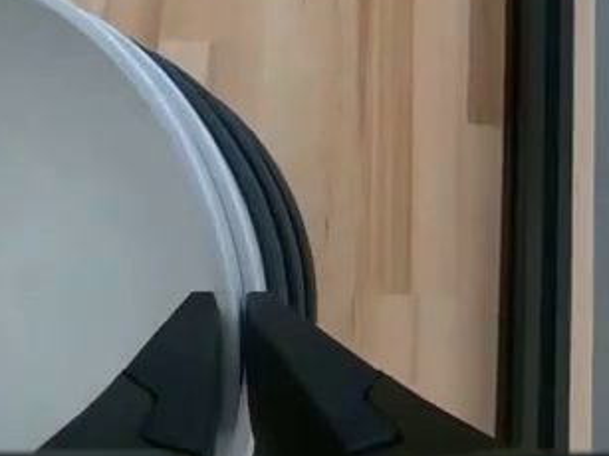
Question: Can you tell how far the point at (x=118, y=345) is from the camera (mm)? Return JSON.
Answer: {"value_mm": 143}

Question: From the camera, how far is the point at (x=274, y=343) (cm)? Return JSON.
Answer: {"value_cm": 8.8}

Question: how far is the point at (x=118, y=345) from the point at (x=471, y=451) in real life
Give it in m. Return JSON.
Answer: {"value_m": 0.098}

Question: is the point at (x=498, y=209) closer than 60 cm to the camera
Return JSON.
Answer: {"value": true}

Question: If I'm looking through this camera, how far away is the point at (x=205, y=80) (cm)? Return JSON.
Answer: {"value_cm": 28.3}

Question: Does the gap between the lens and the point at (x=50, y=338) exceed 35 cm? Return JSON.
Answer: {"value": false}

